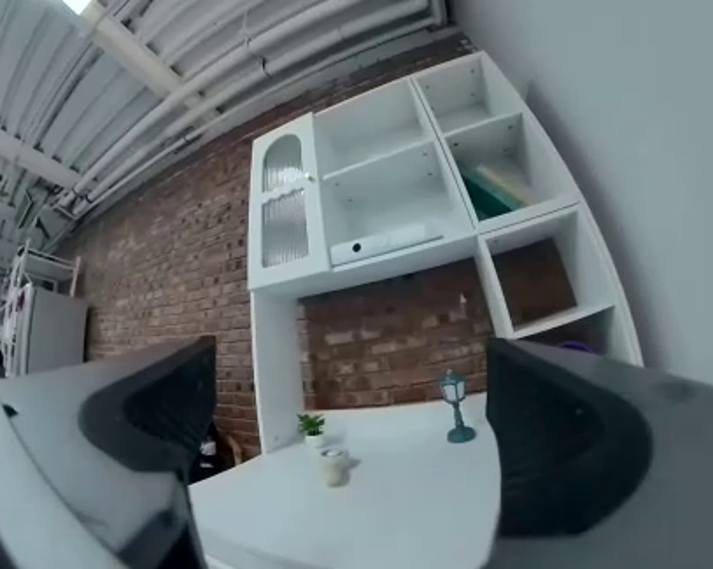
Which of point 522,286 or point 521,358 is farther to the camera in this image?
point 522,286

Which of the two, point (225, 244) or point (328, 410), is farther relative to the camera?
point (225, 244)

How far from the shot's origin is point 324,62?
1206 mm

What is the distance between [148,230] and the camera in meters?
1.782

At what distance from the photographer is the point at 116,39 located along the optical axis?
84.9 centimetres

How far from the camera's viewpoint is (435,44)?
1164 millimetres

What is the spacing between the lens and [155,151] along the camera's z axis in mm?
1648

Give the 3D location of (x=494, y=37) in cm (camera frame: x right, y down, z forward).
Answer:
(68.7, -110.3, 83.0)

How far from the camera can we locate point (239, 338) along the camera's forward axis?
1274 mm

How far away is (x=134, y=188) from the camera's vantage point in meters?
2.059

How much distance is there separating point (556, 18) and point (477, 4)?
637 millimetres

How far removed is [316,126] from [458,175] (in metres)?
0.592

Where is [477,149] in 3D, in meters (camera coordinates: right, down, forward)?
(0.416, -0.433, 0.775)

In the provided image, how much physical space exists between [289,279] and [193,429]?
0.763 m

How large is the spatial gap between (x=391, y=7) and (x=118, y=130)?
2.597 meters

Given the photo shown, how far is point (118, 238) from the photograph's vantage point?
6.496 ft

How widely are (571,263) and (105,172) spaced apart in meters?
3.419

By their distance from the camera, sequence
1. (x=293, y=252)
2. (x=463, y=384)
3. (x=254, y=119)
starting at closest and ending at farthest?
(x=463, y=384)
(x=293, y=252)
(x=254, y=119)

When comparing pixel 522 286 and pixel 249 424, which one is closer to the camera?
pixel 522 286

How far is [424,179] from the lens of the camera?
36.23 inches

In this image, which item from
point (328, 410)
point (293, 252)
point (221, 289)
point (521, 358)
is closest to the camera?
point (521, 358)

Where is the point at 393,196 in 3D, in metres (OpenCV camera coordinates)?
(0.147, -0.337, 0.994)

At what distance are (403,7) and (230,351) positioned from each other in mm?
2005
